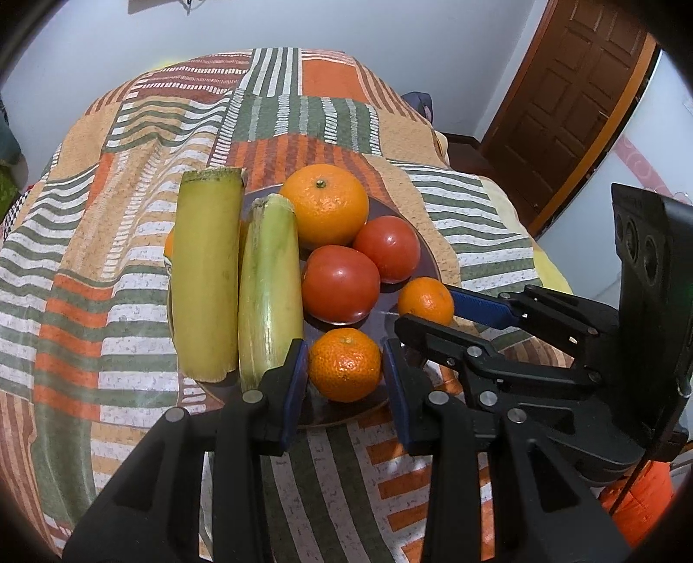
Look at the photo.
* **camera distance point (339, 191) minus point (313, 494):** 0.062 metres
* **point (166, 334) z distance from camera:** 0.143 metres
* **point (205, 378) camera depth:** 0.114 metres
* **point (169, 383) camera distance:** 0.128 metres
